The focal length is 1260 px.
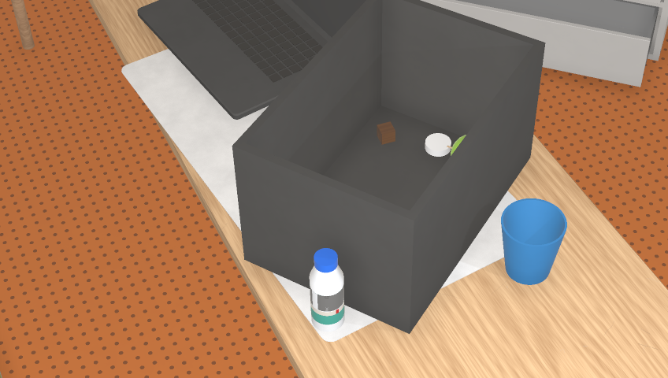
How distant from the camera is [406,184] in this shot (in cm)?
183.5

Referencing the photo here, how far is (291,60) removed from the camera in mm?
2020

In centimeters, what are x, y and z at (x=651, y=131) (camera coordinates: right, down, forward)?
(70.7, -12.7, 279.7)

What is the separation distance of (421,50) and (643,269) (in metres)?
0.446

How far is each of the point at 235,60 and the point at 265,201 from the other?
18.18 inches

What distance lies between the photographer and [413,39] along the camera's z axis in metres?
1.827

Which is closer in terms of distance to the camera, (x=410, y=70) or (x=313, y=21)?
(x=410, y=70)

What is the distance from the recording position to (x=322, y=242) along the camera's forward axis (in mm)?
1618

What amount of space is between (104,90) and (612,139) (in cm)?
116.8

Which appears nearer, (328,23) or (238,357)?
(328,23)

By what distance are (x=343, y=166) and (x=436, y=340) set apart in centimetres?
34.2

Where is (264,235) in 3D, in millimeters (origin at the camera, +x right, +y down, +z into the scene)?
(-93, 63, 1680)

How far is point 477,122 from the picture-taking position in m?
1.608

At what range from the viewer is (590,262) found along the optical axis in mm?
1730

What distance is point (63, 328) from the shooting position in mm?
2445

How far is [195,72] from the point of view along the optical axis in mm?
2006

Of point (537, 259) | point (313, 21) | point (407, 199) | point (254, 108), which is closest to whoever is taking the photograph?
point (537, 259)
